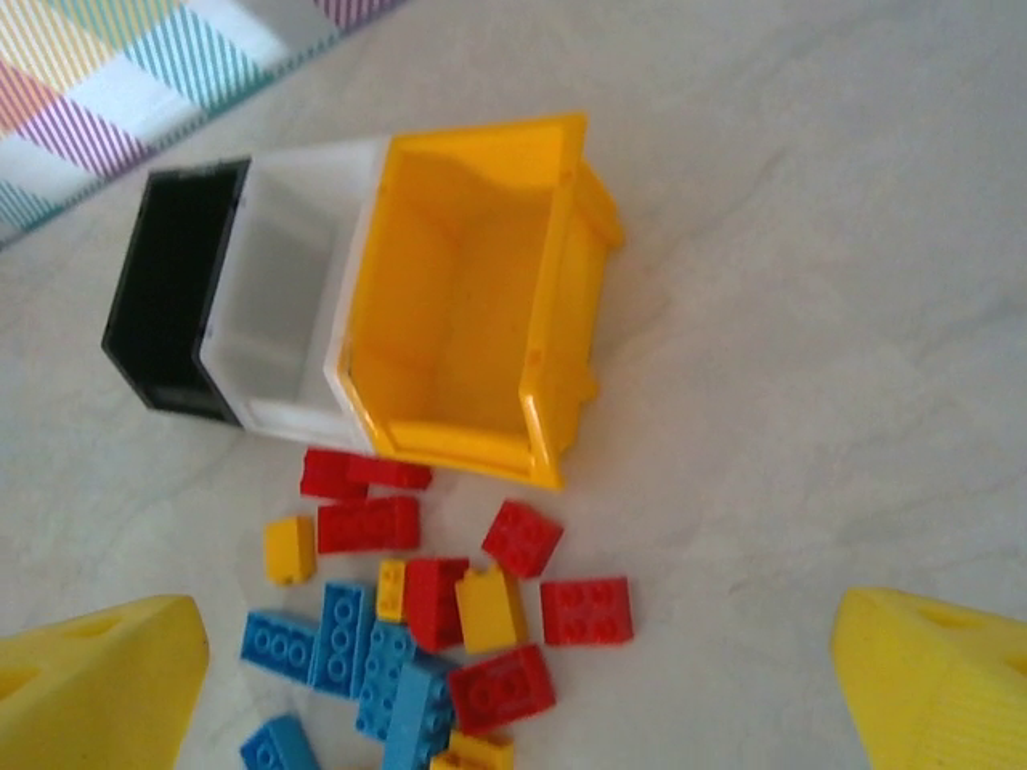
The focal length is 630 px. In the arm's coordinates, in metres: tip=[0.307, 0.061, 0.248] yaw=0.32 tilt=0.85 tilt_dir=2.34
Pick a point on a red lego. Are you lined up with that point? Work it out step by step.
Red lego: pixel (522, 538)
Where the gripper would land if lowered straight down: (741, 587)
Error right in the picture ≈ -0.104 m
Error up in the picture ≈ 0.026 m
Picture right, in the arm's axes = (cos(yaw), sin(yaw)) = (cos(0.32), sin(0.32)) = (0.949, 0.315)
Picture up, in the arm's axes = (-sin(yaw), cos(yaw)) = (-0.315, 0.949)
Move = error right × picture right + error up × picture up = -0.104 × (0.949, 0.315) + 0.026 × (-0.315, 0.949) = (-0.107, -0.008) m
Goal = tip + move = (0.307, 0.061) + (-0.107, -0.008) = (0.200, 0.053) m
Length of the move = √((-0.107)² + (-0.008)²) = 0.107 m
Lined up (within 0.02 m)? 0.107 ≥ 0.02, so no
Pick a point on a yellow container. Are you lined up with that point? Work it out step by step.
Yellow container: pixel (466, 372)
Where the gripper would land if lowered straight down: (741, 587)
Error right in the picture ≈ -0.149 m
Error up in the picture ≈ 0.127 m
Picture right, in the arm's axes = (cos(yaw), sin(yaw)) = (cos(0.32), sin(0.32)) = (0.949, 0.315)
Picture up, in the arm's axes = (-sin(yaw), cos(yaw)) = (-0.315, 0.949)
Move = error right × picture right + error up × picture up = -0.149 × (0.949, 0.315) + 0.127 × (-0.315, 0.949) = (-0.181, 0.074) m
Goal = tip + move = (0.307, 0.061) + (-0.181, 0.074) = (0.126, 0.135) m
Length of the move = √((-0.181)² + 0.074²) = 0.196 m
Lined up (within 0.02 m)? 0.196 ≥ 0.02, so no
